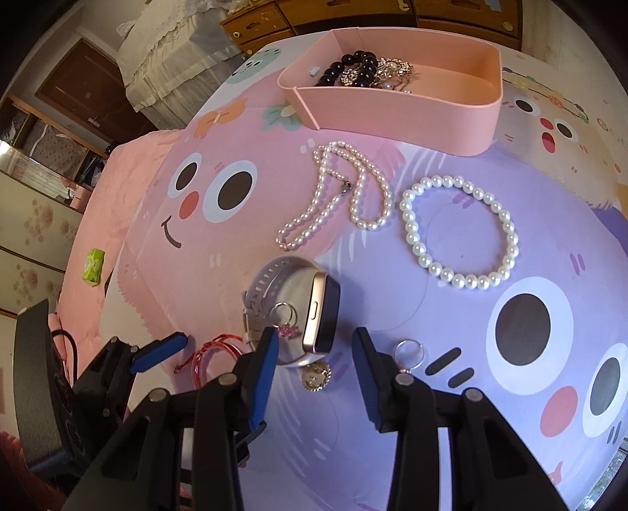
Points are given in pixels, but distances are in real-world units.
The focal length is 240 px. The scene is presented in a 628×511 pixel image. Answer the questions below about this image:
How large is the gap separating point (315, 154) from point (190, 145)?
0.745ft

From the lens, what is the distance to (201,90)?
1006 mm

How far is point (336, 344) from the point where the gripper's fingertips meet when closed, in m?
0.01

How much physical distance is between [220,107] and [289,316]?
32.7 centimetres

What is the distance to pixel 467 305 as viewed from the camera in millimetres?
109

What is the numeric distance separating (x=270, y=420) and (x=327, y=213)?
143 mm

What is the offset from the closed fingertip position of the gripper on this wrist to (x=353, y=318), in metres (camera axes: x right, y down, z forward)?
(0.021, -0.009, 0.004)

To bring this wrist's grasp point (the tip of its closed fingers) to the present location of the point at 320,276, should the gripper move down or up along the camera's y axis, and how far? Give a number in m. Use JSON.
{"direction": "up", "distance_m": 0.034}

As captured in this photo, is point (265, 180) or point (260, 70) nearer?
point (265, 180)

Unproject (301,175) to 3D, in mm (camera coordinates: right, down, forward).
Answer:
(-11, -74, 175)

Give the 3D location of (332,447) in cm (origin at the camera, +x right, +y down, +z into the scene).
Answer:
(1.0, 10.7, 11.6)

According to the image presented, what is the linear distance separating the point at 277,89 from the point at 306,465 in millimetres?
369

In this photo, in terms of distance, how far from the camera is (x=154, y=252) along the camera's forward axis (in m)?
0.24

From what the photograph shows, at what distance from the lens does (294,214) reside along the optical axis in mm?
167

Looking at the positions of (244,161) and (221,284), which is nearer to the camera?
(221,284)

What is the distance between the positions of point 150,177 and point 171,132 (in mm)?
233

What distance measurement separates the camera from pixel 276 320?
0.15 meters

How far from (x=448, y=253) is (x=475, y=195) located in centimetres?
4.2

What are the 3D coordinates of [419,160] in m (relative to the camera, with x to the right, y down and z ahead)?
(0.071, -0.075, 0.140)

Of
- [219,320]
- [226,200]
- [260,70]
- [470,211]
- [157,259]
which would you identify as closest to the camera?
[470,211]

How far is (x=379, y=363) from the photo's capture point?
0.284 feet

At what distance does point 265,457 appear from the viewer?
0.13m

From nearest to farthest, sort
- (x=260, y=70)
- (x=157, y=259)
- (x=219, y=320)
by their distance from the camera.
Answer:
(x=219, y=320) < (x=157, y=259) < (x=260, y=70)

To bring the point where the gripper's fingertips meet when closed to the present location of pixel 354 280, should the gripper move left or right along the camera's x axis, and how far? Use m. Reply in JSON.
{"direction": "right", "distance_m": 0.022}

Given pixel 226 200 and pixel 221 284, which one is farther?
pixel 226 200

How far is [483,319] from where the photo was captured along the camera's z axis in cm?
10.3

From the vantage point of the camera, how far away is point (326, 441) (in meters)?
0.12
